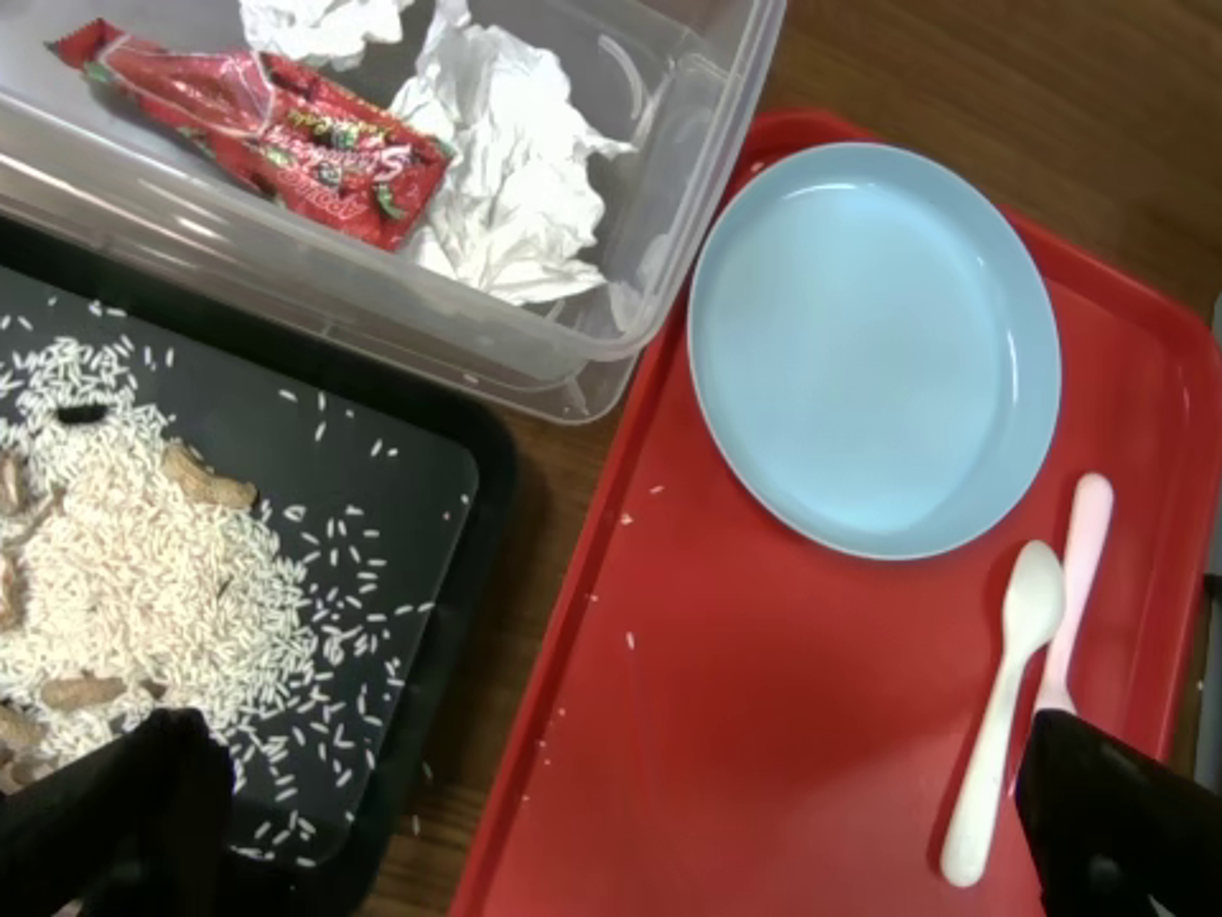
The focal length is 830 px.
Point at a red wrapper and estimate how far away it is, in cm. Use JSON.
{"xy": [314, 149], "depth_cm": 30.1}
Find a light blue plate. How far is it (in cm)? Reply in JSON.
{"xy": [874, 340], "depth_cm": 38.0}
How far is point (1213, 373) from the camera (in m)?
0.422
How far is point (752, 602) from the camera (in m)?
0.351
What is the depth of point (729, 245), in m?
0.362
